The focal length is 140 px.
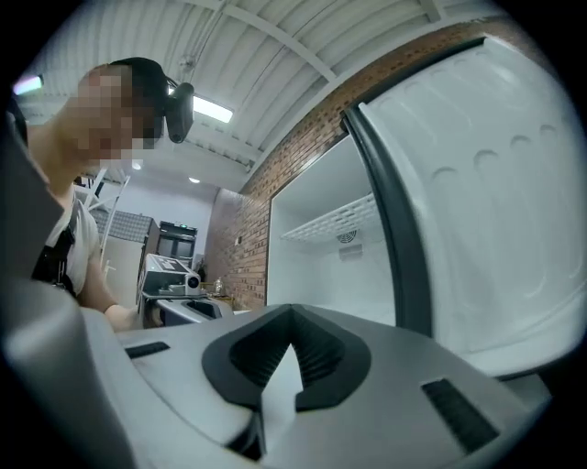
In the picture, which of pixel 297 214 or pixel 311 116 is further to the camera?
pixel 311 116

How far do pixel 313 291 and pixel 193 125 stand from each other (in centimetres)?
252.7

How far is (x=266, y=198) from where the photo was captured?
1.459 metres

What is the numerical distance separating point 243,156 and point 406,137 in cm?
235.0

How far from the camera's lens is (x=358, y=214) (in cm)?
33.3

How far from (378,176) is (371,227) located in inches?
11.21

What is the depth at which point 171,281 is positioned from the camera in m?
0.159

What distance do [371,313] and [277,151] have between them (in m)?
1.734

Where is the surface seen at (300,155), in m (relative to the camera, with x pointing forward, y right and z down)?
(1.105, 0.065, -0.669)

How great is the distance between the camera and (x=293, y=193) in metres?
0.483

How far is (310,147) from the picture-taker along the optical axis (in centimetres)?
100.8

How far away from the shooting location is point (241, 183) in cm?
236.6

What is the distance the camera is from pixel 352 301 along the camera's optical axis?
0.392 m

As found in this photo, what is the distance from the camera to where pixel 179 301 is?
13.8 centimetres

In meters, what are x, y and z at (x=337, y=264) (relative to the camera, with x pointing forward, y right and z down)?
(0.477, 0.158, 0.115)

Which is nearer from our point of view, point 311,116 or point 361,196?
point 361,196

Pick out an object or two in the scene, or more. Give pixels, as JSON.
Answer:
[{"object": "open door", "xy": [495, 212]}]

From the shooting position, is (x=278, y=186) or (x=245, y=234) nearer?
(x=278, y=186)
